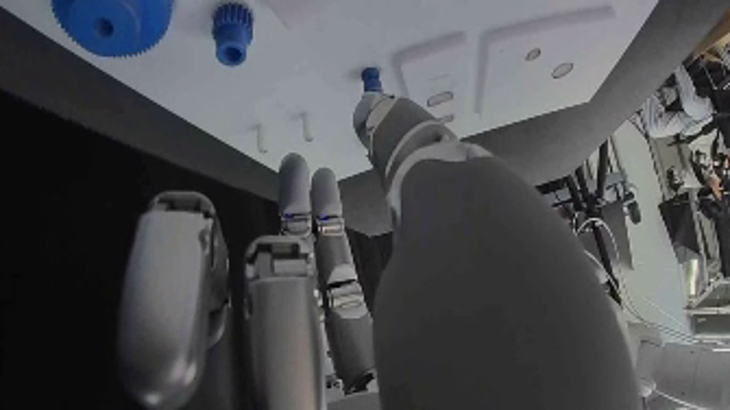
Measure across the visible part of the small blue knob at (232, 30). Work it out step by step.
Physical size ≈ 2.5 cm
Endpoints: (232, 3), (232, 64)
Size in the image = 64 - 3 = 61 px
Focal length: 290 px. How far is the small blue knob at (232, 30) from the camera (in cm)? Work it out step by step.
Depth = focal length * physical size / size in the image = 290 * 2.5 / 61 = 11.9 cm
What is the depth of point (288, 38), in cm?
15.1
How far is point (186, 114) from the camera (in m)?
0.175
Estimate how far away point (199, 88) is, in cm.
16.0
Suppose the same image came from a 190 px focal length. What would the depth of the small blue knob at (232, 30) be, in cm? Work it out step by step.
Depth = focal length * physical size / size in the image = 190 * 2.5 / 61 = 7.8 cm
